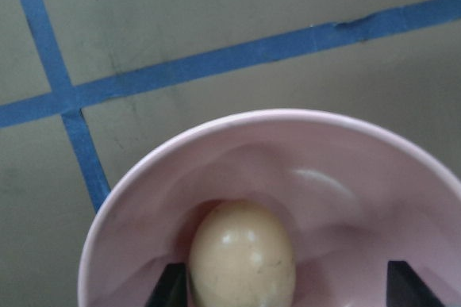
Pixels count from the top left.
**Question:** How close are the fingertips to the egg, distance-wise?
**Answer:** 1.2 inches in a straight line.

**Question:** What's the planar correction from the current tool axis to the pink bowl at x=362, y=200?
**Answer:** That's 1.2 inches right and 1.4 inches up.

